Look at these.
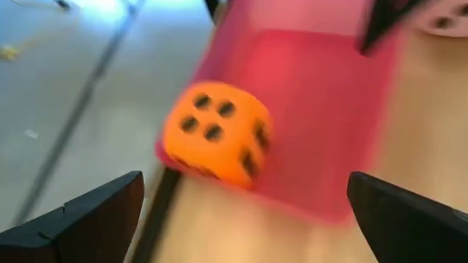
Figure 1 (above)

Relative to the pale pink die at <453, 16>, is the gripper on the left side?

Yes

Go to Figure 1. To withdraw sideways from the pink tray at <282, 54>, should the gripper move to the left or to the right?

Left

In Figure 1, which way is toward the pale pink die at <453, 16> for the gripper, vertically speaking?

Up

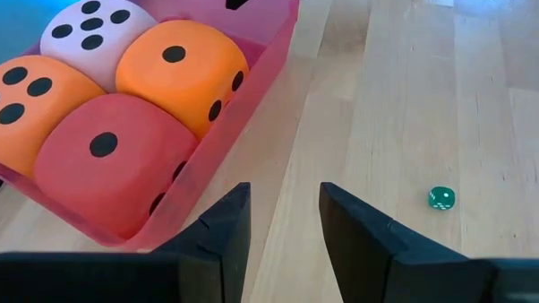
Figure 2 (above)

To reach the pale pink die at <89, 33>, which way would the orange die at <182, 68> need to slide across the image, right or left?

Left

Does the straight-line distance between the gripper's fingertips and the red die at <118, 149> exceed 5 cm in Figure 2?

Yes

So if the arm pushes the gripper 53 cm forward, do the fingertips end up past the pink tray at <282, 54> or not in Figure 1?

Yes

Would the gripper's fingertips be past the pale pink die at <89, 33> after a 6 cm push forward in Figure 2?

No

